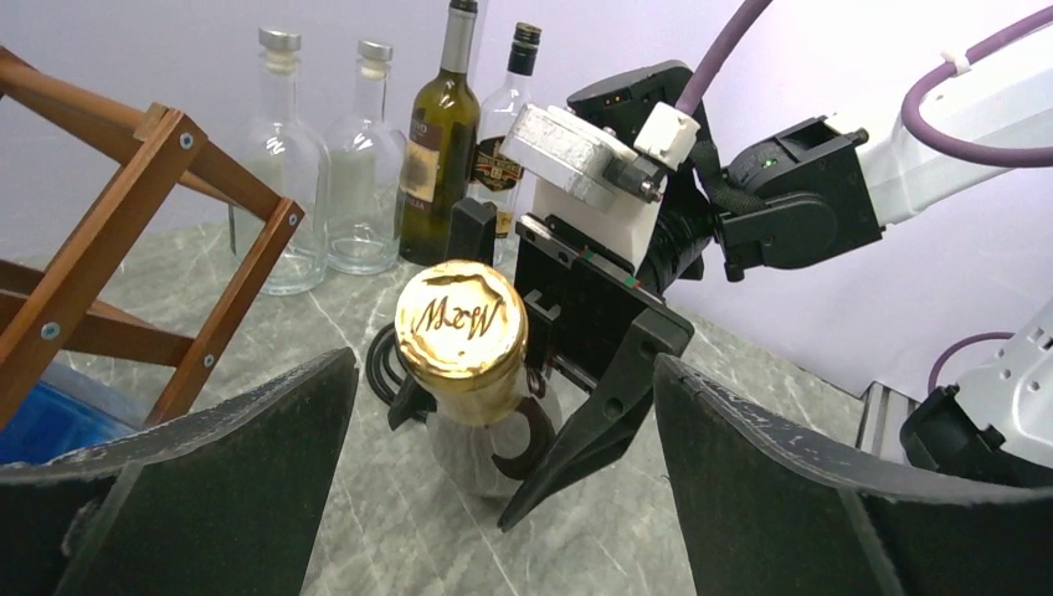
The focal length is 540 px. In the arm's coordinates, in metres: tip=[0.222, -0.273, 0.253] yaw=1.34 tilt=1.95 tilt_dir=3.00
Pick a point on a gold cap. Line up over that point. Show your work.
Gold cap: pixel (458, 311)
Spot straight below the gripper: below the image
Gap right in the image ≈ -0.014 m
Gap up in the image ≈ -0.028 m, after correcting for the viewing angle (in raw pixels, the point is above the landing spot)
Image right, in the arm's axes = (cos(yaw), sin(yaw)) = (cos(1.34), sin(1.34)) = (0.229, 0.973)
Image up, in the arm's axes = (-sin(yaw), cos(yaw)) = (-0.973, 0.229)
Move = gap right × image right + gap up × image up = -0.014 × (0.229, 0.973) + (-0.028) × (-0.973, 0.229) = (0.024, -0.020) m
Goal = tip + move = (0.222, -0.273) + (0.024, -0.020) = (0.246, -0.293) m
Distance to move = √(0.024² + (-0.020)²) = 0.031 m
Lined up before moving (within 0.02 m)? 0.031 ≥ 0.02, so no
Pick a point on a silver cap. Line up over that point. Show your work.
Silver cap: pixel (276, 40)
Spot straight below the gripper: below the image
Gap right in the image ≈ -0.213 m
Gap up in the image ≈ 0.365 m
Image right, in the arm's axes = (cos(yaw), sin(yaw)) = (cos(1.34), sin(1.34)) = (0.229, 0.973)
Image up, in the arm's axes = (-sin(yaw), cos(yaw)) = (-0.973, 0.229)
Move = gap right × image right + gap up × image up = -0.213 × (0.229, 0.973) + 0.365 × (-0.973, 0.229) = (-0.404, -0.124) m
Goal = tip + move = (0.222, -0.273) + (-0.404, -0.124) = (-0.182, -0.397) m
Distance to move = √((-0.404)² + (-0.124)²) = 0.423 m
Lined up before moving (within 0.02 m)? 0.423 ≥ 0.02, so no
